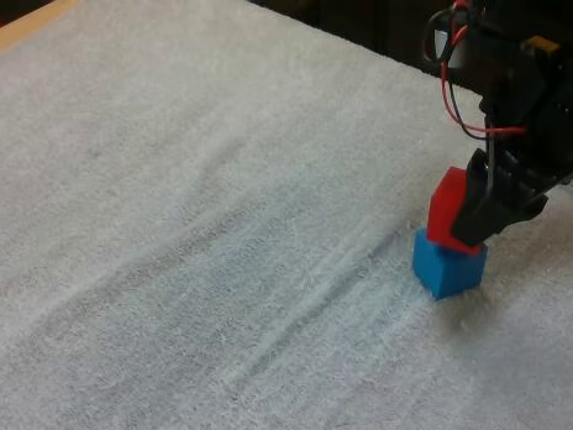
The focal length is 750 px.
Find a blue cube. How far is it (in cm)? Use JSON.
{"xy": [447, 272], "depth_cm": 56.2}
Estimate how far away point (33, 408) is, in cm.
49.7
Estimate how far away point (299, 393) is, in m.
0.52
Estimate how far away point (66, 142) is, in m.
0.68
